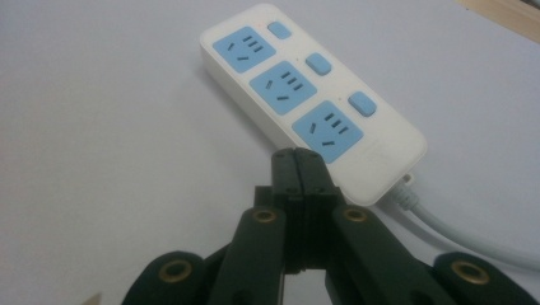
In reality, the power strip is 75mm wide.
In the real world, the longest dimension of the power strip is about 163mm.
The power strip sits 180mm from the camera.
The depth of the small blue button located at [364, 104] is 179mm.
